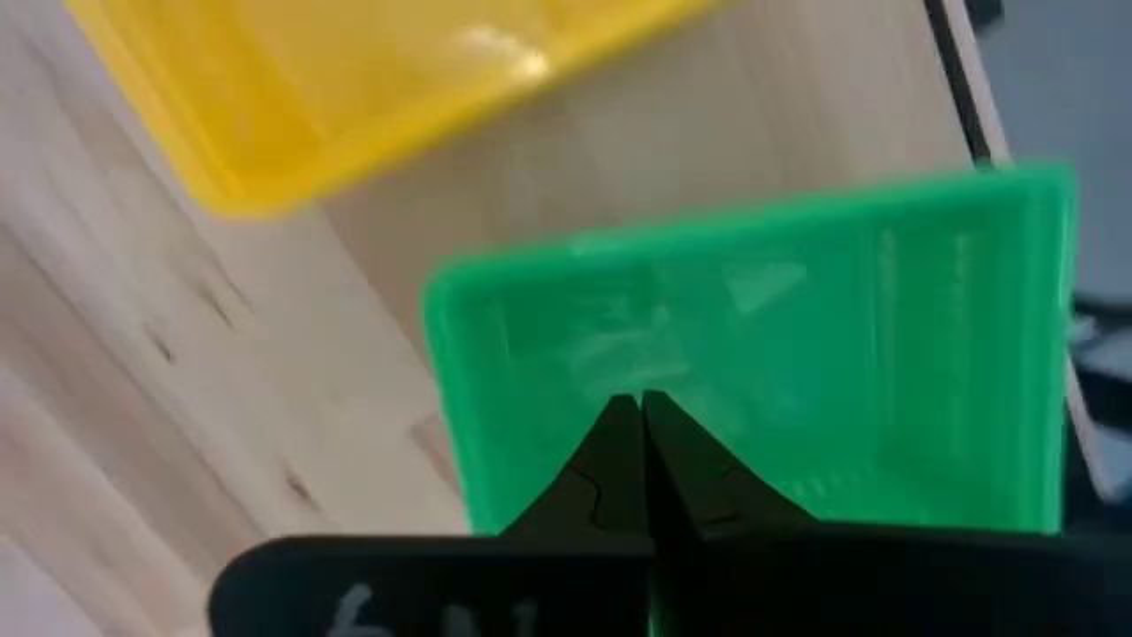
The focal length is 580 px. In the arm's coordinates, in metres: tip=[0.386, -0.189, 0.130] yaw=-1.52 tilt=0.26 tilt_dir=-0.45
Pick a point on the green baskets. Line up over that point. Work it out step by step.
Green baskets: pixel (761, 354)
Going straight down, the gripper lands at: (567, 334)
Error right in the image ≈ 0.073 m
Error up in the image ≈ -0.008 m
Image right, in the arm's axes = (cos(yaw), sin(yaw)) = (cos(-1.52), sin(-1.52)) = (0.051, -0.999)
Image up, in the arm's axes = (-sin(yaw), cos(yaw)) = (0.999, 0.051)
Move = error right · image right + error up · image up = 0.073 · (0.051, -0.999) + (-0.008) · (0.999, 0.051) = (-0.004, -0.073) m
New position = tip + move = (0.386, -0.189) + (-0.004, -0.073) = (0.382, -0.262) m
Distance to move = √((-0.004)² + (-0.073)²) = 0.073 m
Already lined up (within 0.02 m)? 0.073 ≥ 0.02, so no
